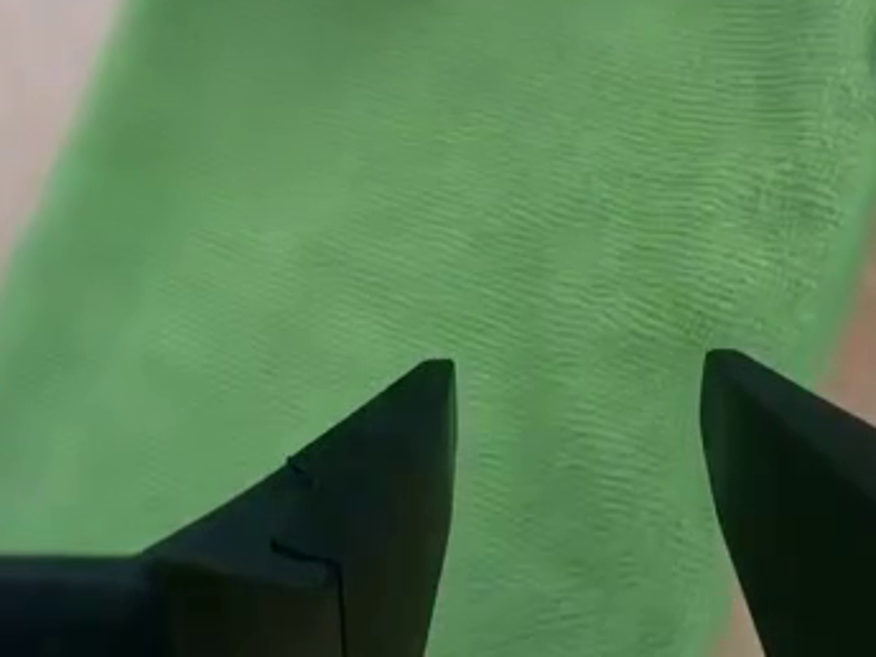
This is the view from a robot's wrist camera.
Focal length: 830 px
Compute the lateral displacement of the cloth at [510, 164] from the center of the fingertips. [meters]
Roughly 0.012 m to the left for the cloth at [510, 164].

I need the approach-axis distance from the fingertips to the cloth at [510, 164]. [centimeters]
Approximately 8.5 cm.

